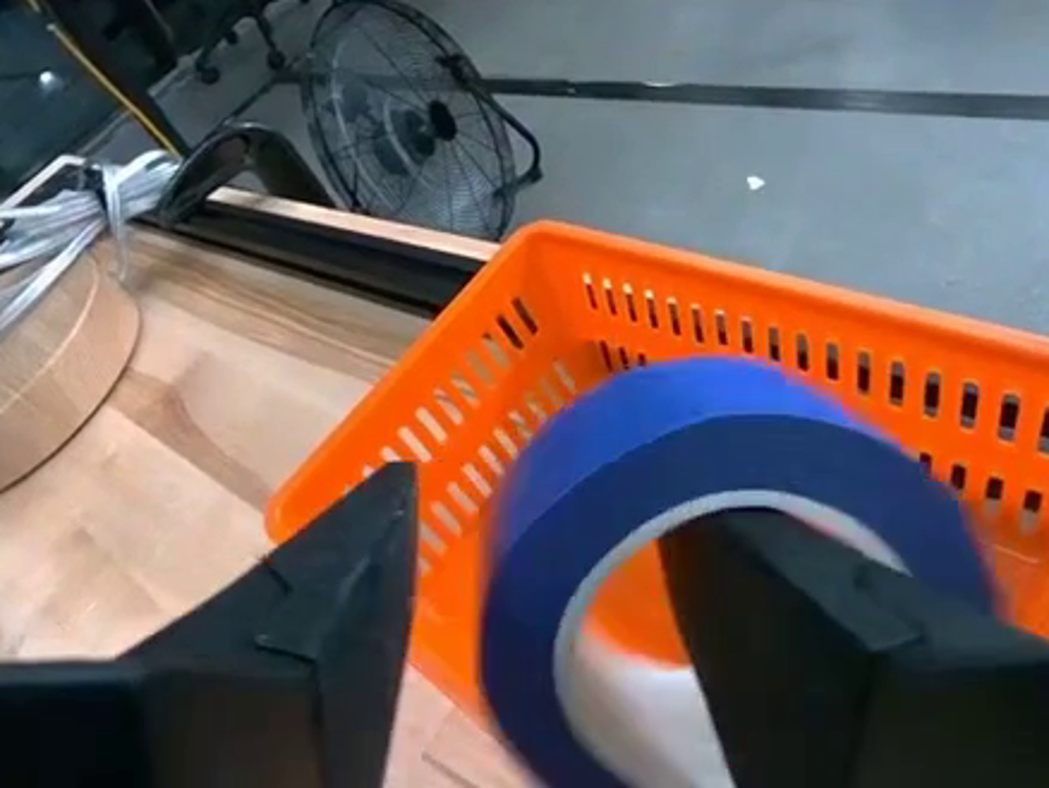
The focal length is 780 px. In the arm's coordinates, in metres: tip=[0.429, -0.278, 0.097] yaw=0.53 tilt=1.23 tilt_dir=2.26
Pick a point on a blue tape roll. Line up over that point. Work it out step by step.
Blue tape roll: at (695, 432)
Going straight down, the gripper lands at: (553, 491)
Gap right in the image ≈ 0.022 m
Gap up in the image ≈ -0.012 m (measured in the arm's xy plane; from this camera angle, the point appears above the landing spot)
Image right, in the arm's axes = (cos(yaw), sin(yaw)) = (cos(0.53), sin(0.53)) = (0.863, 0.506)
Image up, in the arm's axes = (-sin(yaw), cos(yaw)) = (-0.506, 0.863)
Move = gap right × image right + gap up × image up = 0.022 × (0.863, 0.506) + (-0.012) × (-0.506, 0.863) = (0.025, 0.001) m
Goal = tip + move = (0.429, -0.278) + (0.025, 0.001) = (0.454, -0.277) m
Distance to move = √(0.025² + 0.001²) = 0.025 m
Already lined up (within 0.02 m)? 0.025 ≥ 0.02, so no
